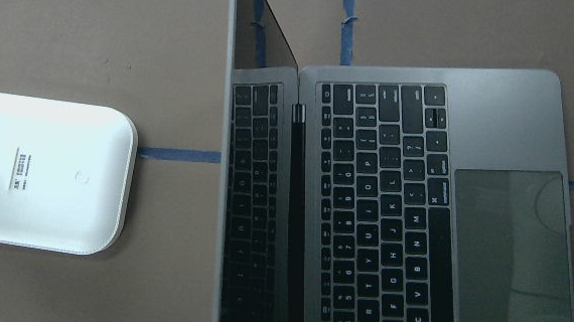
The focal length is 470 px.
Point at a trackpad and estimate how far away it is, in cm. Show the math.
Position in the image: (510, 218)
Edge pixels: (458, 261), (567, 258)
Span in the image = √((567 − 458)² + (261 − 258)²) = 109 px
True span ≈ 8.4 cm
Distance = focal length × true span ÷ span in the image = 470 × 8.4 ÷ 109 = 36.2 cm
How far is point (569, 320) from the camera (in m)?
0.35
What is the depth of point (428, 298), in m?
0.36
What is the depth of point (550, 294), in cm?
35.8
